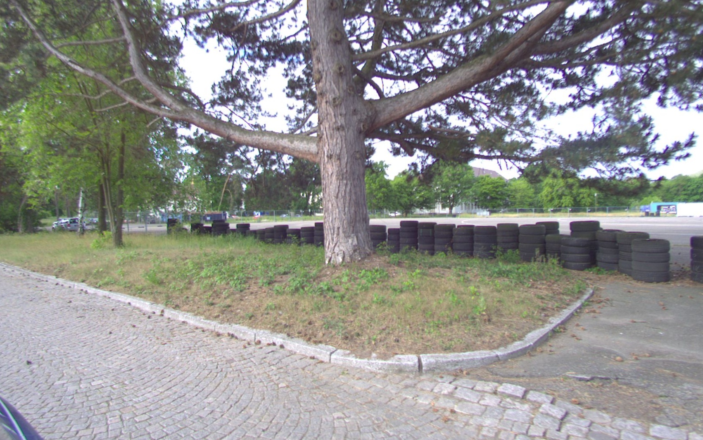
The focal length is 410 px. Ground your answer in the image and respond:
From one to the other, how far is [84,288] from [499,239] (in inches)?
415

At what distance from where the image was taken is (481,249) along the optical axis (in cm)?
1026

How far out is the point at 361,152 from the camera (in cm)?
790

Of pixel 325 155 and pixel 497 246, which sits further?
pixel 497 246

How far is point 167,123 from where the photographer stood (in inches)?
553

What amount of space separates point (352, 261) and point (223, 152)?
33.9ft

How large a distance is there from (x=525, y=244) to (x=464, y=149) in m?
3.24

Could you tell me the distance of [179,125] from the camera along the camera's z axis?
46.7 ft

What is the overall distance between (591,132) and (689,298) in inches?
236

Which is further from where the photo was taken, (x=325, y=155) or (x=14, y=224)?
(x=14, y=224)

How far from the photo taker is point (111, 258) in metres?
12.2

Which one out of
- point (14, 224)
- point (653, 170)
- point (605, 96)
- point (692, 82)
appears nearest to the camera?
point (692, 82)

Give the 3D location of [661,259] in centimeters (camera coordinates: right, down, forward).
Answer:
(596, 73, 816)

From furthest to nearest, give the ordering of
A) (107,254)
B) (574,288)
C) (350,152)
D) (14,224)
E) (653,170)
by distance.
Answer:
(14,224)
(107,254)
(653,170)
(350,152)
(574,288)

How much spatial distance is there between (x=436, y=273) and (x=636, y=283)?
4221mm

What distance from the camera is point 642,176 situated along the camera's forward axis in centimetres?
999

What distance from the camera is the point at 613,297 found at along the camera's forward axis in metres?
6.95

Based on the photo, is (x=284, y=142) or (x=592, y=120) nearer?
(x=284, y=142)

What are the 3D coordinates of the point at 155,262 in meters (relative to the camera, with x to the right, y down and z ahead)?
(-4.61, 0.97, 9.55)

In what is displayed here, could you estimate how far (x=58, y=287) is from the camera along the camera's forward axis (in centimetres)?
947

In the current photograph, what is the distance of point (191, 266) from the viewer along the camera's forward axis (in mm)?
9953

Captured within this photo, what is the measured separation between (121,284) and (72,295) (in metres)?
0.95

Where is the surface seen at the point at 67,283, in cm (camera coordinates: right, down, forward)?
(-657, 142, 932)
